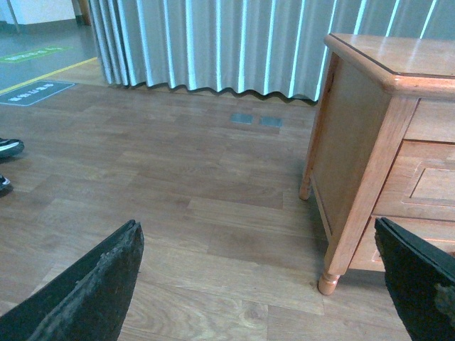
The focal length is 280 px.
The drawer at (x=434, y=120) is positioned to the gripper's right.
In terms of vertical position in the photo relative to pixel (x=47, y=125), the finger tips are further down.
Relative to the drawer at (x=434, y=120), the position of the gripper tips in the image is lower.
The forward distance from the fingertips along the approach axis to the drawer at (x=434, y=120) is 31.0 cm.
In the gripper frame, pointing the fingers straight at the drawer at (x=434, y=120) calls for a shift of 28.8 cm to the right and 6.8 cm down.
